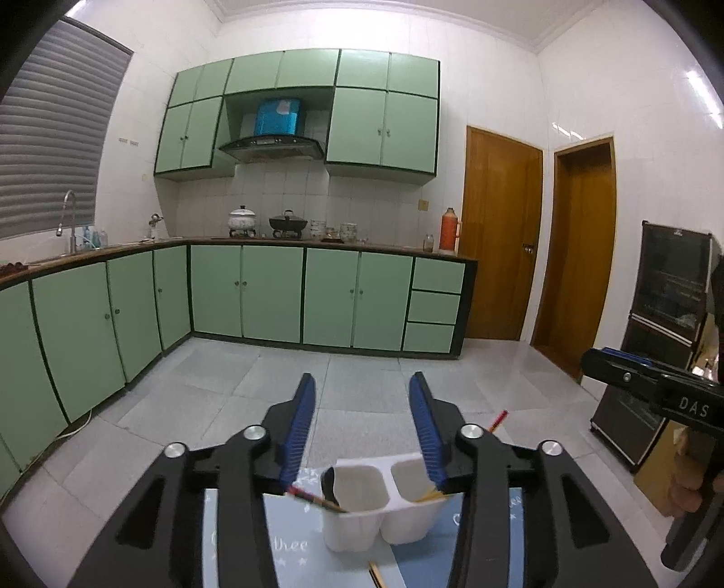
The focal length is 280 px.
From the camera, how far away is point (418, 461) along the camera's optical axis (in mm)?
296

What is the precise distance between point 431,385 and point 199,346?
167.0 centimetres

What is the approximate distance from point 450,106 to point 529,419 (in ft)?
8.511

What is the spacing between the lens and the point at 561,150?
183.6 centimetres

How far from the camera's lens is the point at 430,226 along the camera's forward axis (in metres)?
2.287

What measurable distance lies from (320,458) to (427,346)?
4.025 ft

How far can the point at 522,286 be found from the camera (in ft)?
8.040

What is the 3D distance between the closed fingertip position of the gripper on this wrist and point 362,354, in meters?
1.911

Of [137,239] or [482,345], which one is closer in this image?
[137,239]

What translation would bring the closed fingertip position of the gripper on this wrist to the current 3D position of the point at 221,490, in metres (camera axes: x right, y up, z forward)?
(-0.037, -0.014, -0.075)

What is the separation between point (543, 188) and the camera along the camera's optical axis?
217.2 centimetres

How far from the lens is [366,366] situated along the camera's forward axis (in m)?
1.858

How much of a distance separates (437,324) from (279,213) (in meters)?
1.587

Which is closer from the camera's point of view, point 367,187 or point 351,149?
point 351,149

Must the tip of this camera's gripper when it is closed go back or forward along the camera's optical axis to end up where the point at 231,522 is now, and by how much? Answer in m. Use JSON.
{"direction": "back", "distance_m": 0.084}

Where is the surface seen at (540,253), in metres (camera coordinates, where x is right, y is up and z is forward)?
(1.786, 0.534, 2.313)

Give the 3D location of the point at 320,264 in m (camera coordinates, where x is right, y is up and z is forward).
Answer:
(-0.274, 0.285, 1.828)

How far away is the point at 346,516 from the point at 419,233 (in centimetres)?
230.5

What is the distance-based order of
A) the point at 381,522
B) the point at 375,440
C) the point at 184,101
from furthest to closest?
the point at 184,101 > the point at 375,440 > the point at 381,522

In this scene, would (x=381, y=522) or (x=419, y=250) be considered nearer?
(x=381, y=522)

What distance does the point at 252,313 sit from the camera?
191.9cm

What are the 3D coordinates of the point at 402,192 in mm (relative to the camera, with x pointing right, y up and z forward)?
(348, 980, 2205)

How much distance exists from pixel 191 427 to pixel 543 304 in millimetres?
2965

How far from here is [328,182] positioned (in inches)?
85.57

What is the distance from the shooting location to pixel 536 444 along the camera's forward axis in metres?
1.091

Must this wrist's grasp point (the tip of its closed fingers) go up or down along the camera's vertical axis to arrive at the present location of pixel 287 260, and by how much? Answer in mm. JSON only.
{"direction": "up", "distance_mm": 352}

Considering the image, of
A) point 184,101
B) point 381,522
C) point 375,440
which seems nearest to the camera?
point 381,522
